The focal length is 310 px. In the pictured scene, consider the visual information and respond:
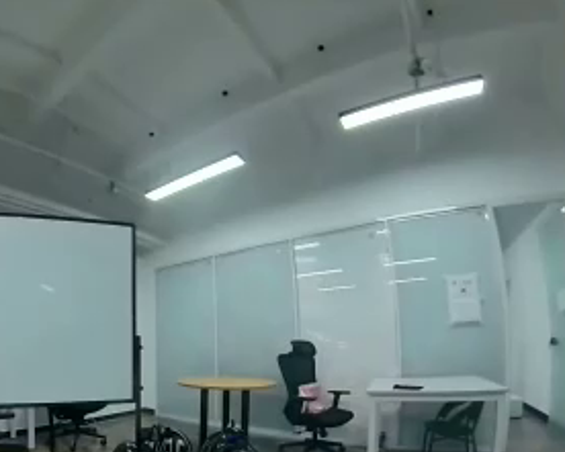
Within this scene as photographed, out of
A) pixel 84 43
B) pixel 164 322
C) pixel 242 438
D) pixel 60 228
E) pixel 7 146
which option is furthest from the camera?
pixel 164 322

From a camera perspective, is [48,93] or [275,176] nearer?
[48,93]

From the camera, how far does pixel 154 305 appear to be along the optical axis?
4.44m

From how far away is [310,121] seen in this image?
13.155ft

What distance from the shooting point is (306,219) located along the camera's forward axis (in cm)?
405.8

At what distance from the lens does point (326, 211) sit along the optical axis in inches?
157.71

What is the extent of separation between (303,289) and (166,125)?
99.71 inches

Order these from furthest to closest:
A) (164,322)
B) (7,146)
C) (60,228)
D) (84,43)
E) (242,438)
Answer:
(164,322) → (7,146) → (84,43) → (242,438) → (60,228)

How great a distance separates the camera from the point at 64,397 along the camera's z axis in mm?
928

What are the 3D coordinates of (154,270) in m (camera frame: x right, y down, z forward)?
(-1.955, 0.649, 4.625)

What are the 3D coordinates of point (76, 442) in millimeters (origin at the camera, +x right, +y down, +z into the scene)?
(-1896, 2141, 2087)

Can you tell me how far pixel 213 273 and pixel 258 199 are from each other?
45.35 inches

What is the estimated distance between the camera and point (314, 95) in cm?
362.0

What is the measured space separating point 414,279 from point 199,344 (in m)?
2.72

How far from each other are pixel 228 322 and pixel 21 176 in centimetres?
319.1

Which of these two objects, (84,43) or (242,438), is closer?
(242,438)

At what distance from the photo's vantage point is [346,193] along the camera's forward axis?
3990 millimetres

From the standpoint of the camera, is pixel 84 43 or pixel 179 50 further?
pixel 179 50

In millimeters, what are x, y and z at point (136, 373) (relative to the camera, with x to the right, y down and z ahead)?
(-628, 660, 1193)

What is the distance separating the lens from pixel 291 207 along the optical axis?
417.0 centimetres

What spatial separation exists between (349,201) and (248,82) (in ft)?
5.51

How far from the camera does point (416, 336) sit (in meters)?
3.26

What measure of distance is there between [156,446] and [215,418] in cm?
178.1
